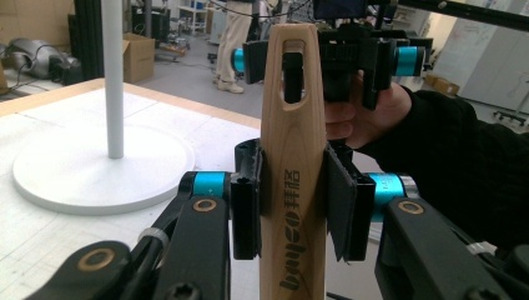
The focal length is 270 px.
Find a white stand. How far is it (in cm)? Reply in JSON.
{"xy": [80, 178], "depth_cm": 31.1}
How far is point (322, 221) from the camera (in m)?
0.086
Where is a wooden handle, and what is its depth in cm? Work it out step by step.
Location: (292, 125)
Edge pixels: (267, 161), (322, 161)
Apparent size = 322 - 267 = 55 px
Real size: about 1.7 cm
Distance from the camera = focal length * real size / apparent size = 270 * 1.7 / 55 = 8.3 cm
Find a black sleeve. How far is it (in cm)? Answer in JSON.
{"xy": [462, 154], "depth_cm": 26.5}
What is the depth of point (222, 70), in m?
2.814
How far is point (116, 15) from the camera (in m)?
0.285
